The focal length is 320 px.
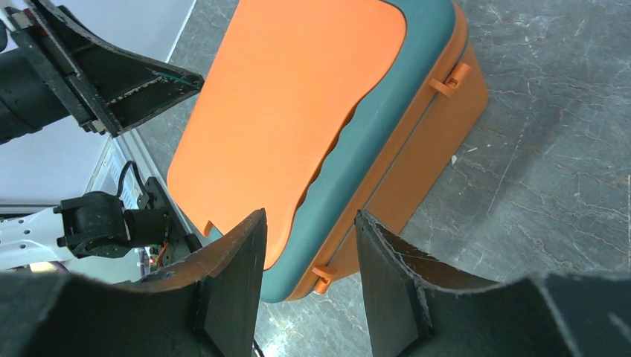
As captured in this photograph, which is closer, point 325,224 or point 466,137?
point 325,224

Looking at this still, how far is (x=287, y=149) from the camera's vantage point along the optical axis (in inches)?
7.96

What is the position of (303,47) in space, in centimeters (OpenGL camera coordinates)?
(-0.6, 8.3, -20.1)

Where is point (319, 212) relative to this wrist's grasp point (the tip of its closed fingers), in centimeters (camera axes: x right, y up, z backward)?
(0.5, -0.2, -3.6)

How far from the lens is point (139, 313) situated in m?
0.046

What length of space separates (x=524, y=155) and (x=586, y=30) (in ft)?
0.333

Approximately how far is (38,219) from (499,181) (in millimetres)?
537

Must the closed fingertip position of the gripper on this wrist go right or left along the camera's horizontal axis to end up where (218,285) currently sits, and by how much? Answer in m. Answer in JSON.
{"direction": "left", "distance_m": 0.020}

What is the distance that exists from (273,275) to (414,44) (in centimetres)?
15.4

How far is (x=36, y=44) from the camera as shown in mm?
218

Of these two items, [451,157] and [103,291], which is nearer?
[103,291]

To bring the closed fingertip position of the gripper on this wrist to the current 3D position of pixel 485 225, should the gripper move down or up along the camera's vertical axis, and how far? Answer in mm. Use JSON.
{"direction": "down", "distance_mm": 23}

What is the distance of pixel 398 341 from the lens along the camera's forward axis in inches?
2.93

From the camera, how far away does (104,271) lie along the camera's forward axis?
608 mm

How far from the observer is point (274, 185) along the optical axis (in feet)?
0.673

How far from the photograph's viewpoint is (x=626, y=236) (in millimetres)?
222

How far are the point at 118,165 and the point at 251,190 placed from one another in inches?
23.34

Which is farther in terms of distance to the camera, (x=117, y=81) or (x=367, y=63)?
(x=117, y=81)

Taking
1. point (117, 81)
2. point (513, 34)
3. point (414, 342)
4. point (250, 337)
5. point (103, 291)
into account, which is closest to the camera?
point (103, 291)

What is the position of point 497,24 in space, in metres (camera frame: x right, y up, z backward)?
(0.160, 0.135, -0.278)

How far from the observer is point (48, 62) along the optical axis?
22.3 cm

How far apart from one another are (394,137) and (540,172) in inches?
6.18

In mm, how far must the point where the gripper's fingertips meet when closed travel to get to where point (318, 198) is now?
38

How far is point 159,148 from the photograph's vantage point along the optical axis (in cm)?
59.0

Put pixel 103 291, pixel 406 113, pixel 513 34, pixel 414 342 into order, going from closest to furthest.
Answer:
1. pixel 103 291
2. pixel 414 342
3. pixel 406 113
4. pixel 513 34

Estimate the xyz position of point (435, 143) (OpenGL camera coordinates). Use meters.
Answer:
(0.088, 0.026, -0.232)
